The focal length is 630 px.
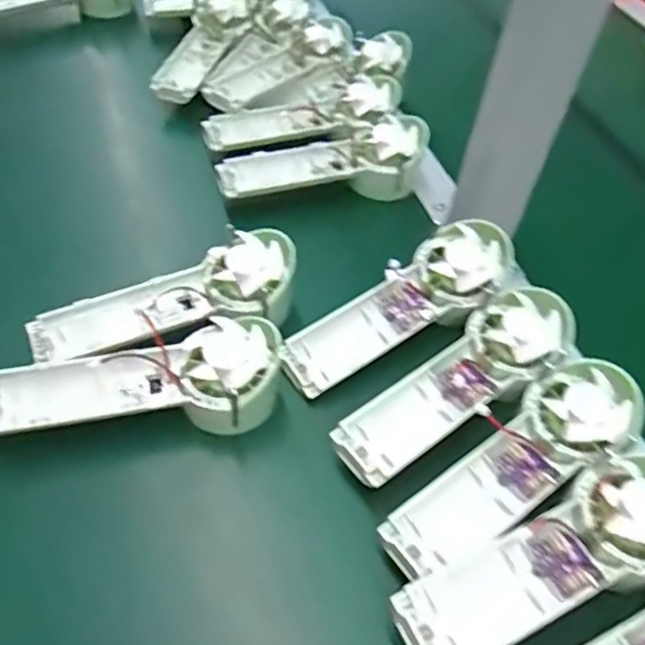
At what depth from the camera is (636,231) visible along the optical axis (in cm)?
94.9

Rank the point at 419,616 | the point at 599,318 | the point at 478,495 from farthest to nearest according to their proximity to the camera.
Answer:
the point at 599,318
the point at 478,495
the point at 419,616

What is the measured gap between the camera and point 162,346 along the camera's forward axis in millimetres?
393

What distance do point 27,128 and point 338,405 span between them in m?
0.406

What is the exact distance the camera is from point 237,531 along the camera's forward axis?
15.62 inches

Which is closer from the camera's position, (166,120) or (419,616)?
(419,616)

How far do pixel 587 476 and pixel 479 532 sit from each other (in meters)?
0.068

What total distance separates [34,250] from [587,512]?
514 millimetres

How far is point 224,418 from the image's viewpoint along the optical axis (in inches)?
14.89

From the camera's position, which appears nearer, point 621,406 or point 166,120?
point 621,406

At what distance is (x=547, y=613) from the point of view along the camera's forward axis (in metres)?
0.308

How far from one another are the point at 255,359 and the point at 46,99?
38.6 cm

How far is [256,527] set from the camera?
0.394 m

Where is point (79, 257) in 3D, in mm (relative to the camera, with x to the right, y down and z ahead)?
(-236, -63, 613)

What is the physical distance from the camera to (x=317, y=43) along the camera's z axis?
0.610m

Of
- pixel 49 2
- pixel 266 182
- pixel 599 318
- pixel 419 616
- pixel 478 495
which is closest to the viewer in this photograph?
pixel 419 616

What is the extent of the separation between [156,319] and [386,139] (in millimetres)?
252

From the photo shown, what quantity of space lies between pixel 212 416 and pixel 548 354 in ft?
0.700

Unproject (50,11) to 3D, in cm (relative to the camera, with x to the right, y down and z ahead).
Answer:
(-29.7, -33.9, 68.8)

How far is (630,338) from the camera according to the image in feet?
3.219

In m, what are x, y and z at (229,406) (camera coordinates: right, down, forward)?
(-0.055, 0.049, 0.373)

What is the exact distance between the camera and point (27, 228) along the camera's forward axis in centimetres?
59.2

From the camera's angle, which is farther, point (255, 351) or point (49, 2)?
point (49, 2)
